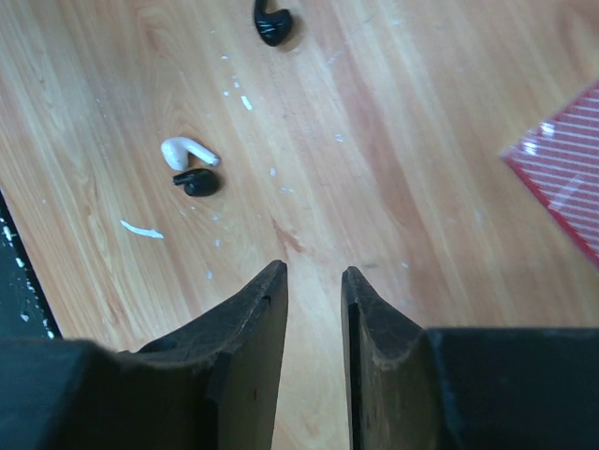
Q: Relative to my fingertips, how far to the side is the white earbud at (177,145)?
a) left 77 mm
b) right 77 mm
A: a) left 77 mm
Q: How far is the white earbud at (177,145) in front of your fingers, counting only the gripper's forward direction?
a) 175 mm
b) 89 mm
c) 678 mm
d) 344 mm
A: b) 89 mm
